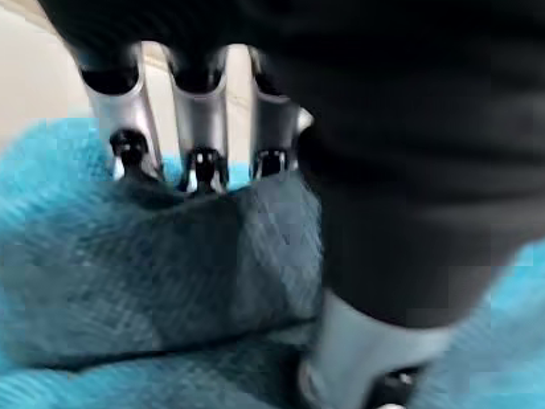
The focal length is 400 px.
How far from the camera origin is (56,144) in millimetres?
119

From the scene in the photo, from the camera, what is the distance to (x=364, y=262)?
68mm

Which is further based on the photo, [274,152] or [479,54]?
[274,152]

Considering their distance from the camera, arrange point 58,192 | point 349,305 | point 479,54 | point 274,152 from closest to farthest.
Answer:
1. point 479,54
2. point 349,305
3. point 58,192
4. point 274,152

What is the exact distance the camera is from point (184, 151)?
0.507 feet

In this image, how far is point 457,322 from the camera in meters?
0.071

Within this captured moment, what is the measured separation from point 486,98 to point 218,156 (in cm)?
11.4

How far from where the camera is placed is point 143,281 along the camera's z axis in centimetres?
9.6

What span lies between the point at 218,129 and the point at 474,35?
11.3cm

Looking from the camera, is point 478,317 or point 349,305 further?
point 478,317

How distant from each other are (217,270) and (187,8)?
0.182 feet

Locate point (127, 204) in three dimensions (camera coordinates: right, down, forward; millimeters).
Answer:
(-38, 0, 103)

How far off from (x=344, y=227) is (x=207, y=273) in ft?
0.144

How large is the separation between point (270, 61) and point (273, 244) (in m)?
0.049

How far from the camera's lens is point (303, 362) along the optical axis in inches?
3.71

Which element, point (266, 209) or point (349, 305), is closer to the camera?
point (349, 305)

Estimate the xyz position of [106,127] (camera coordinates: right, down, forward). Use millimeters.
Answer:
(-48, -22, 117)

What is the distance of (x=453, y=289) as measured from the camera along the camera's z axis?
6.5cm

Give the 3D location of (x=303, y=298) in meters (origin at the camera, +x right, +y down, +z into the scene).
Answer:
(0.008, 0.024, 0.101)

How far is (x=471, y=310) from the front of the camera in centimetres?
6.9

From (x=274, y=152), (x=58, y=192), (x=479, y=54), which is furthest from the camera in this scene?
(x=274, y=152)

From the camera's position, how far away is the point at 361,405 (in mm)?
84

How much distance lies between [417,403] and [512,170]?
6.5 centimetres
